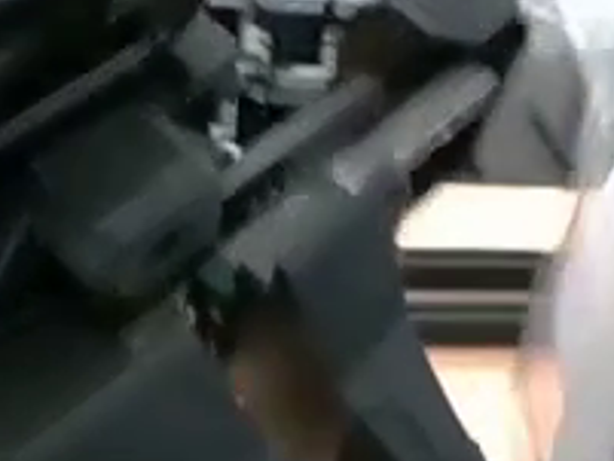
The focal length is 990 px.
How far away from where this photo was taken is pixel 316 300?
13.8 centimetres

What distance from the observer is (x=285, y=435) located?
14.9cm

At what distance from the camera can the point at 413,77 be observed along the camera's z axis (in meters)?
0.170

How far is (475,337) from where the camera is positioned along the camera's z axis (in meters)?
0.539

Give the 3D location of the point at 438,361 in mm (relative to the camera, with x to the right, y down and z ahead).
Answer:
(72, 71, 527)

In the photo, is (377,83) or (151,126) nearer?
(151,126)

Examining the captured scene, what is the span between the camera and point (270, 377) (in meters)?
0.146

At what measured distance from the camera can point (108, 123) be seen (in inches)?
5.60

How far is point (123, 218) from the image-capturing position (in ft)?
0.438

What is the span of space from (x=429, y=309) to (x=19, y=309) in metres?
0.420

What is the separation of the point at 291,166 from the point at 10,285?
0.048 metres

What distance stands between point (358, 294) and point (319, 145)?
30 mm

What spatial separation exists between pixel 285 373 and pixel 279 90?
2035 millimetres

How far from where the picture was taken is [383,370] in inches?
5.61

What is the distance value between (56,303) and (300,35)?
6.631 feet

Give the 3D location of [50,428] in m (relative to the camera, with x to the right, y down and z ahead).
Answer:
(-0.031, 0.025, 0.125)

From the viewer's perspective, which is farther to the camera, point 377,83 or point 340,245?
point 377,83

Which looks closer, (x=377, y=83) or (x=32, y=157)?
(x=32, y=157)

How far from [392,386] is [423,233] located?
48.1 centimetres

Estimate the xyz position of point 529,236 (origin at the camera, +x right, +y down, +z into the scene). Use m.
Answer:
(0.144, 0.004, 0.624)

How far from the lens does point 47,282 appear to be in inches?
5.48
